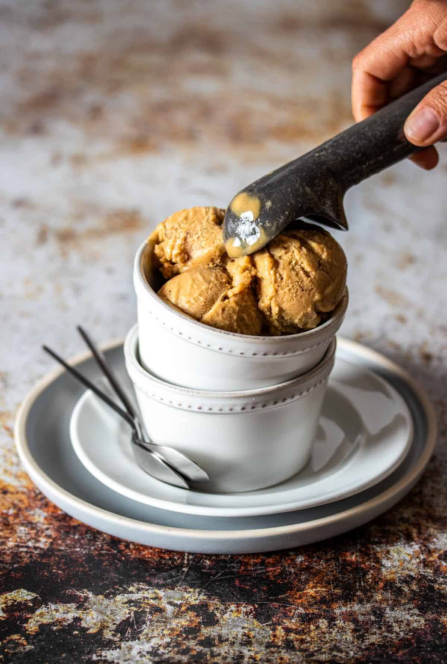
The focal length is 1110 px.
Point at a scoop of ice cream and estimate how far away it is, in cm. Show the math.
Position in the image: (300, 278)
Opposite edges: (281, 331), (317, 228)
Span in the image = sqrt((317 - 281)^2 + (331 - 228)^2) = 109 px
Actual span: about 5.1 cm
Distance = focal length * actual span / span in the image = 1110 * 5.1 / 109 = 51.9 cm
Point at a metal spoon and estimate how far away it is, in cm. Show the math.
Position in the image: (142, 449)
Opposite edges: (46, 347), (189, 487)
Span in the image = sqrt((189 - 46)^2 + (487 - 347)^2) = 200 px
Actual span: about 9.8 cm
Distance = focal length * actual span / span in the image = 1110 * 9.8 / 200 = 54.4 cm
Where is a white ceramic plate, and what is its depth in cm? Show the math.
Position in the image: (190, 528)
Opposite edges: (24, 468), (416, 478)
Span in the image = sqrt((416 - 24)^2 + (478 - 468)^2) = 392 px
Actual span: about 18.9 cm
Distance = focal length * actual span / span in the image = 1110 * 18.9 / 392 = 53.5 cm
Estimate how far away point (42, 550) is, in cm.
52.8
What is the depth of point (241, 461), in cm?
53.7
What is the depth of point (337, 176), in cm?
53.2
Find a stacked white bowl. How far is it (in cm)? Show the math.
Position in the image: (228, 389)
Opposite edges: (134, 327), (311, 443)
Span in the image = sqrt((311 - 134)^2 + (443 - 327)^2) = 212 px
Actual span: about 10.0 cm
Distance = focal length * actual span / span in the image = 1110 * 10.0 / 212 = 52.4 cm
